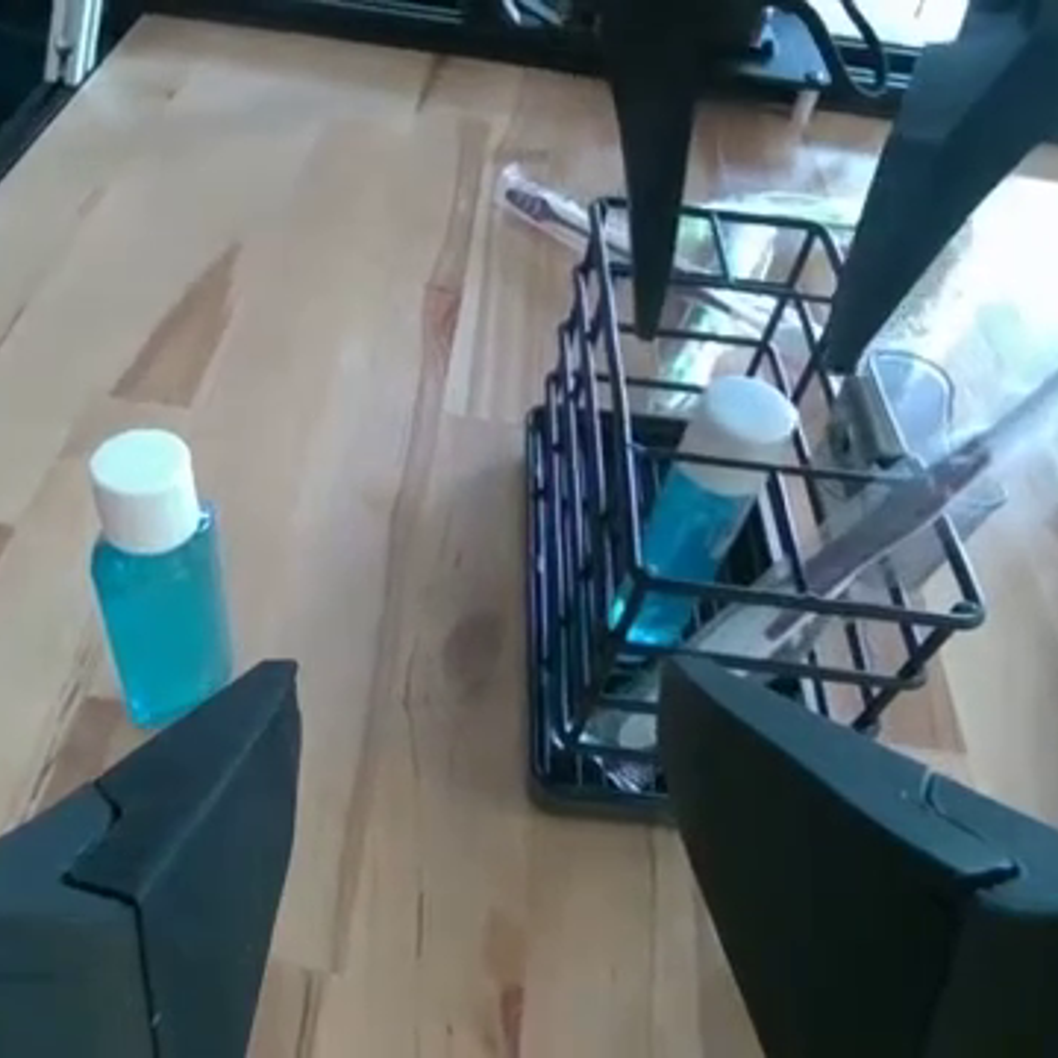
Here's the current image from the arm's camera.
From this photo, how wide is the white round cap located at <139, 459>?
~2.2 centimetres
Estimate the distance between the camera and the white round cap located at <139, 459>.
~21.4 centimetres
